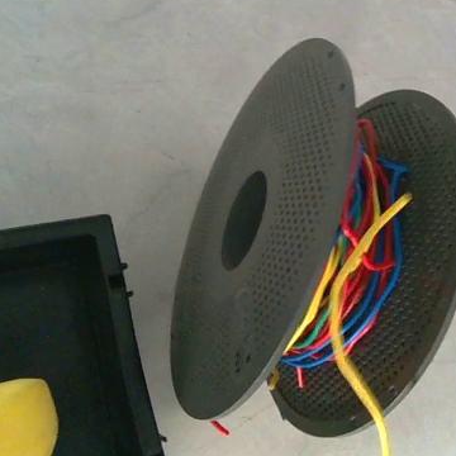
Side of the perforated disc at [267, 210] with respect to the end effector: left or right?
left
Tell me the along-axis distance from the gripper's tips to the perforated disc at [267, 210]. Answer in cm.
14 cm
